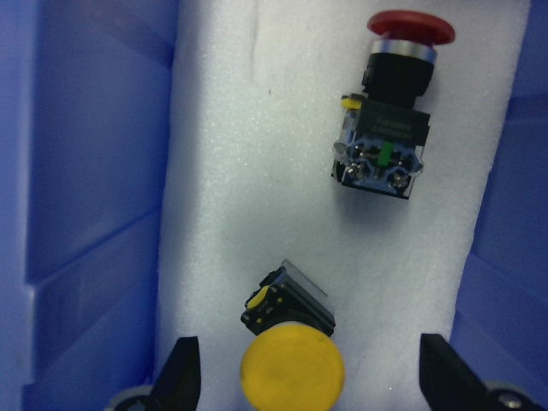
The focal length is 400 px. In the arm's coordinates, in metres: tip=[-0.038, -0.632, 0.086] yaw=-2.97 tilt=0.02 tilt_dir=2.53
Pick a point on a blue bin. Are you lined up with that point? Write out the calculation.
Blue bin: at (86, 64)
Going straight down, the gripper lands at: (307, 349)
Error right in the image ≈ -0.069 m
Error up in the image ≈ 0.107 m
Image right, in the arm's axes = (cos(yaw), sin(yaw)) = (cos(-2.97), sin(-2.97)) = (-0.985, -0.171)
Image up, in the arm's axes = (-sin(yaw), cos(yaw)) = (0.171, -0.985)
Move = error right × image right + error up × image up = -0.069 × (-0.985, -0.171) + 0.107 × (0.171, -0.985) = (0.086, -0.094) m
Target = tip + move = (-0.038, -0.632) + (0.086, -0.094) = (0.048, -0.726) m
Length of the move = √(0.086² + (-0.094)²) = 0.127 m
Lined up (within 0.02 m)? 0.127 ≥ 0.02, so no
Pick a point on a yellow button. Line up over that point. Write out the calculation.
Yellow button: at (292, 372)
Going straight down, the gripper lands at: (307, 349)
Error right in the image ≈ -0.006 m
Error up in the image ≈ 0.000 m
Image right, in the arm's axes = (cos(yaw), sin(yaw)) = (cos(-2.97), sin(-2.97)) = (-0.985, -0.171)
Image up, in the arm's axes = (-sin(yaw), cos(yaw)) = (0.171, -0.985)
Move = error right × image right + error up × image up = -0.006 × (-0.985, -0.171) + 0.000 × (0.171, -0.985) = (0.006, 0.001) m
Target = tip + move = (-0.038, -0.632) + (0.006, 0.001) = (-0.032, -0.631) m
Length of the move = √(0.006² + 0.001²) = 0.006 m
Lined up before the move (within 0.02 m)? 0.006 < 0.02, so yes
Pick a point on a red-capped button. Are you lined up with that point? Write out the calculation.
Red-capped button: at (425, 29)
Going straight down, the gripper lands at: (307, 349)
Error right in the image ≈ 0.055 m
Error up in the image ≈ 0.130 m
Image right, in the arm's axes = (cos(yaw), sin(yaw)) = (cos(-2.97), sin(-2.97)) = (-0.985, -0.171)
Image up, in the arm's axes = (-sin(yaw), cos(yaw)) = (0.171, -0.985)
Move = error right × image right + error up × image up = 0.055 × (-0.985, -0.171) + 0.130 × (0.171, -0.985) = (-0.032, -0.137) m
Target = tip + move = (-0.038, -0.632) + (-0.032, -0.137) = (-0.070, -0.769) m
Length of the move = √((-0.032)² + (-0.137)²) = 0.141 m
Lined up (within 0.02 m)? 0.141 ≥ 0.02, so no
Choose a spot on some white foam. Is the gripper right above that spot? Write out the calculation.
White foam: at (265, 68)
Going straight down, the gripper lands at: (307, 349)
Error right in the image ≈ -0.014 m
Error up in the image ≈ 0.121 m
Image right, in the arm's axes = (cos(yaw), sin(yaw)) = (cos(-2.97), sin(-2.97)) = (-0.985, -0.171)
Image up, in the arm's axes = (-sin(yaw), cos(yaw)) = (0.171, -0.985)
Move = error right × image right + error up × image up = -0.014 × (-0.985, -0.171) + 0.121 × (0.171, -0.985) = (0.034, -0.117) m
Target = tip + move = (-0.038, -0.632) + (0.034, -0.117) = (-0.004, -0.749) m
Length of the move = √(0.034² + (-0.117)²) = 0.122 m
Lined up (within 0.02 m)? 0.122 ≥ 0.02, so no
